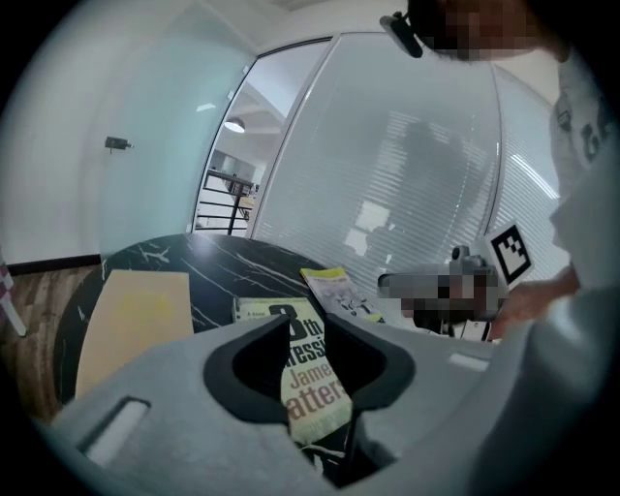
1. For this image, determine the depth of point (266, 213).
Roughly 32 in from the viewpoint.
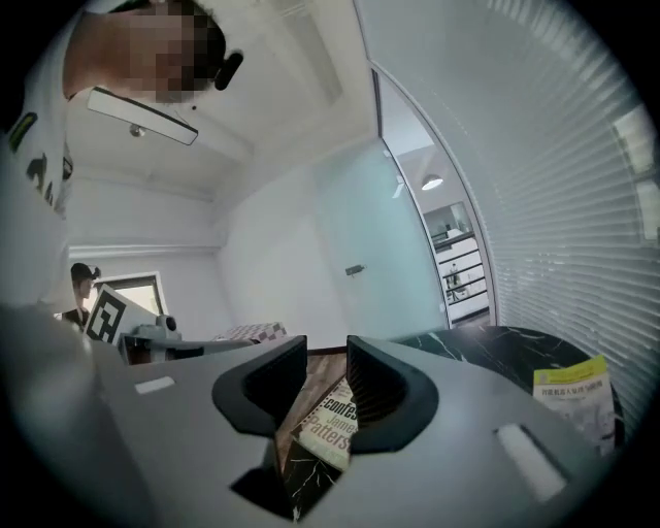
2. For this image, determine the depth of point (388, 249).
Roughly 59 in from the viewpoint.
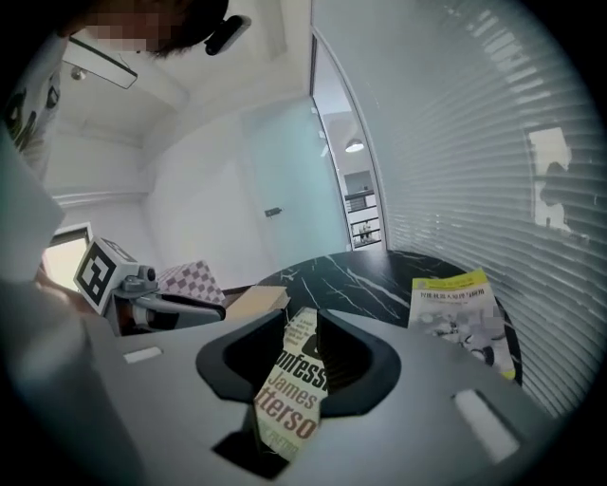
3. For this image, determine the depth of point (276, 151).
Roughly 57 in from the viewpoint.
